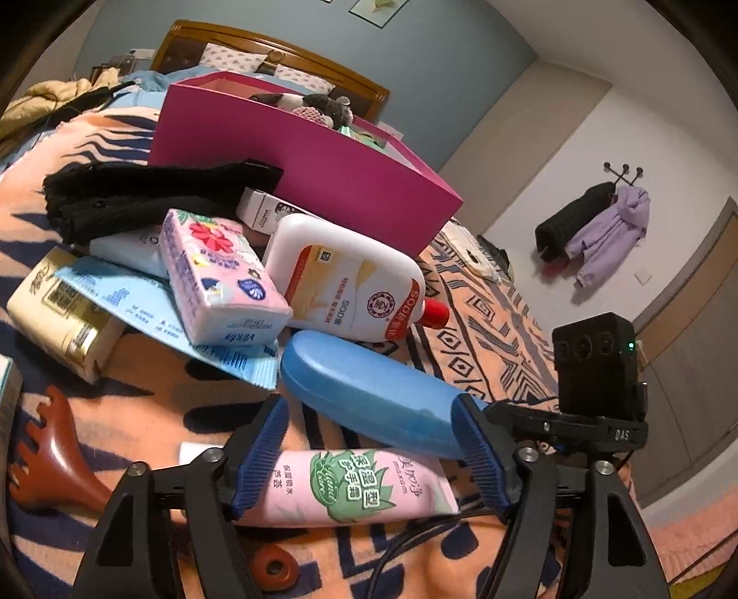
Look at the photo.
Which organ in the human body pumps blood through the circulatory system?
The heart pumps blood through the circulatory system.
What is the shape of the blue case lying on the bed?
Elongated with rounded ends
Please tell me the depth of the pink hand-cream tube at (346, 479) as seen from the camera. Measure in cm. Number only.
11.1
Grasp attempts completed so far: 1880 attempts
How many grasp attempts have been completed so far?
A total of 1880 attempts have been completed so far.
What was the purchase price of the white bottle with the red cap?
Cannot be determined from the photo
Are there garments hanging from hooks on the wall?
Yes, garments are hanging from hooks on the wall.
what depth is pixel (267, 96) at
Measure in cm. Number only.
23.6
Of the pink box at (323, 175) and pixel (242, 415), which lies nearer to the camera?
pixel (242, 415)
